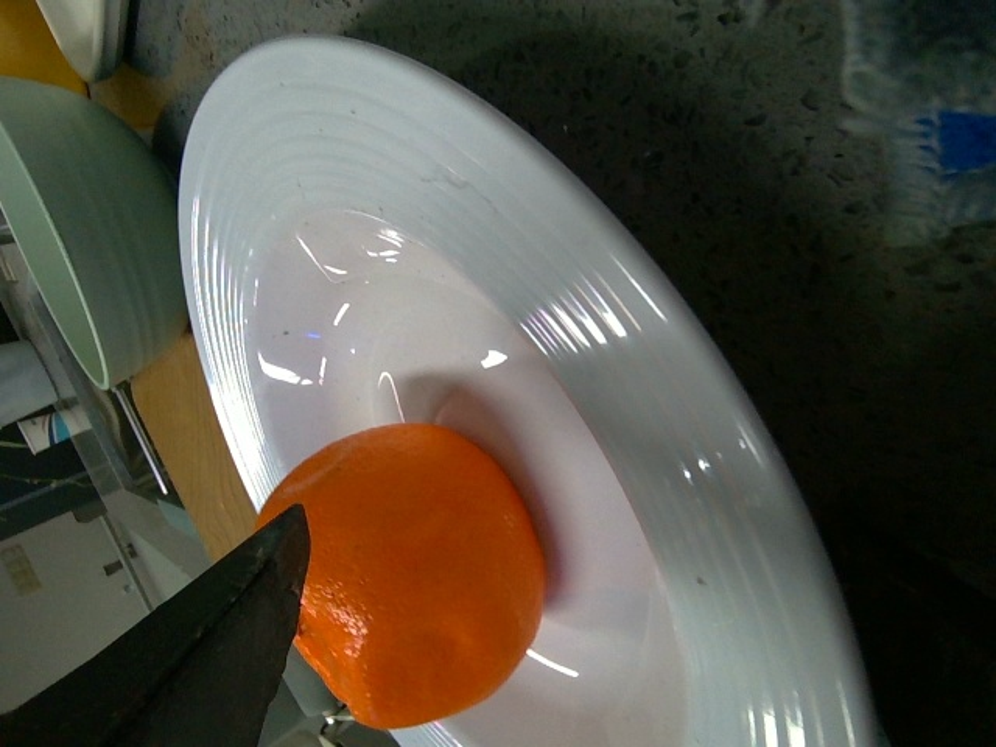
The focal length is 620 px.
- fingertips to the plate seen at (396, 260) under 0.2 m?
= Yes
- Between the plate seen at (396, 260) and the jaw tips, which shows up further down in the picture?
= The jaw tips
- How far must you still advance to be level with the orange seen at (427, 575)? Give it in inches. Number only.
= 0.6
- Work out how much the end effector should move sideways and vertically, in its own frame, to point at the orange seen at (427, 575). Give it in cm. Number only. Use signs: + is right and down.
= (-2.3, 3.0)
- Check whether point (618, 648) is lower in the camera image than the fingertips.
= Yes
